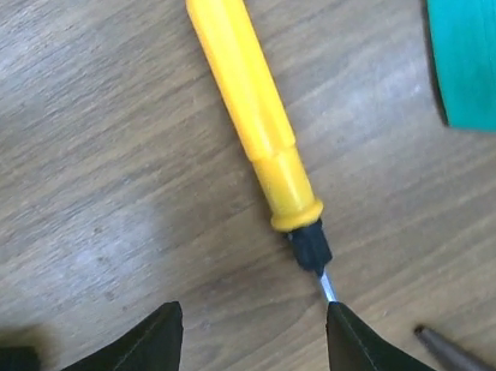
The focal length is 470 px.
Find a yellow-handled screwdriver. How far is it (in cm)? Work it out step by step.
Location: (216, 7)
Opposite edges: (244, 146), (291, 127)
Apparent size = sqrt((291 - 244)^2 + (146 - 127)^2) = 51 px
Physical size ≈ 1.6 cm
Depth = focal length * physical size / apparent size = 470 * 1.6 / 51 = 14.7 cm
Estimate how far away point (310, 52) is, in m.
0.157
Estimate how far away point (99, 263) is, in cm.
17.4
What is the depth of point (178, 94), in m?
0.157
